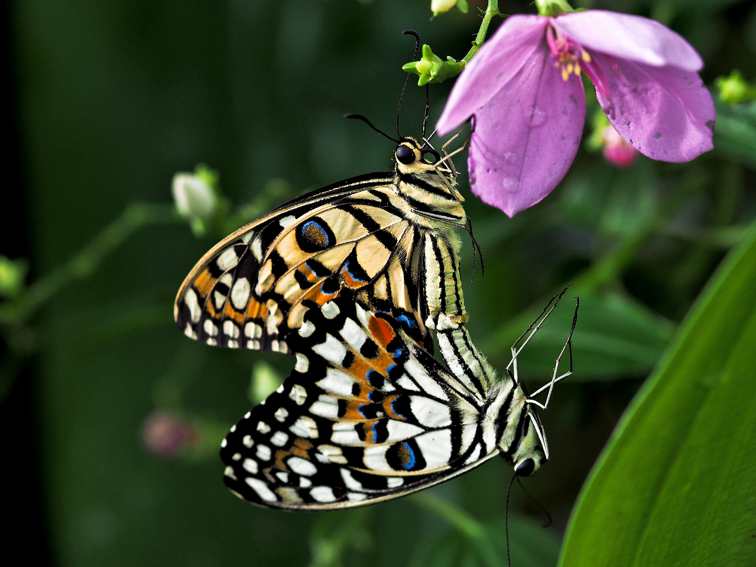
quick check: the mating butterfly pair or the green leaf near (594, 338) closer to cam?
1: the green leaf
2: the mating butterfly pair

2

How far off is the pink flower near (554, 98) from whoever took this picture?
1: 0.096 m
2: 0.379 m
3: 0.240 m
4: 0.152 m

4

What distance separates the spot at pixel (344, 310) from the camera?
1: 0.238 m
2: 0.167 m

2

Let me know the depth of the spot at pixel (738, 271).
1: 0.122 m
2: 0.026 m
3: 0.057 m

1

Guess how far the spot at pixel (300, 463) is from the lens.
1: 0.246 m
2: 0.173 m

2

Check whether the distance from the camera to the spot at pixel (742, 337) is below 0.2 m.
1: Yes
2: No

1

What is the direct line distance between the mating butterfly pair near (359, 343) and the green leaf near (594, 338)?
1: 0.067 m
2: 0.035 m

1

